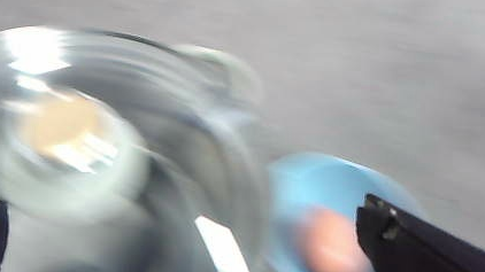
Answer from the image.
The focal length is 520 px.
[request] How far would the fingers have to move in a straight line to touch the egg at 326,245, in millimeters? Roughly is fine.
[reply] 288 mm
[request] How far away is the blue bowl at 308,181 from the hand's fingertips, in millimeters? Roughly is fine.
[reply] 311 mm
